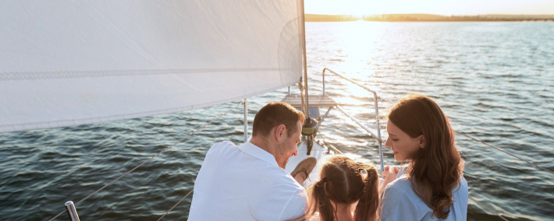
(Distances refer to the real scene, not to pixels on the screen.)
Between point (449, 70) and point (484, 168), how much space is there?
1229 centimetres

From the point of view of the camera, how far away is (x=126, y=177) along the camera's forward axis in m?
5.28

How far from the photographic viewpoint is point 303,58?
9.87ft

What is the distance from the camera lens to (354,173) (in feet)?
4.60

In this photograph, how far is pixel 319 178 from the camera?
1.45 meters

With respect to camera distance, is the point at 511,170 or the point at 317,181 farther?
the point at 511,170

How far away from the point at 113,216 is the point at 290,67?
2852 mm

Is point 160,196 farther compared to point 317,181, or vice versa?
point 160,196

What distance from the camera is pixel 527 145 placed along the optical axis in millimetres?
6632

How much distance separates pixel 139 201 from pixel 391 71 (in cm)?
1401

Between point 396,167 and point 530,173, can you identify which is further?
point 530,173

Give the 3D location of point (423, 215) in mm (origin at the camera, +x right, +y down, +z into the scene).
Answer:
(475, 341, 1208)

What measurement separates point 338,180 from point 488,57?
23.8m

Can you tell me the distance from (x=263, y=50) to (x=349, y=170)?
1.18 metres

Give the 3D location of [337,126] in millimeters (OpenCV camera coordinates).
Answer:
(1265, 331, 7876)

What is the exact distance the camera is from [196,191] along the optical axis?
1312 millimetres

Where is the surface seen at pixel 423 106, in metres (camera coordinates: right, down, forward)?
(0.49, -0.01, 1.26)

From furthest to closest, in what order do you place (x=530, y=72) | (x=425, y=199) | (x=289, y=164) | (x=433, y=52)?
(x=433, y=52), (x=530, y=72), (x=289, y=164), (x=425, y=199)

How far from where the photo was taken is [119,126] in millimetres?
7871

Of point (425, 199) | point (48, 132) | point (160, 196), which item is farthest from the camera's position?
point (48, 132)

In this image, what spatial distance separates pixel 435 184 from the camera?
3.99 ft

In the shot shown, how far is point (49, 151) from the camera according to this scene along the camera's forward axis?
6.30 metres

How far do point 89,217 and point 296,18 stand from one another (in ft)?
10.6
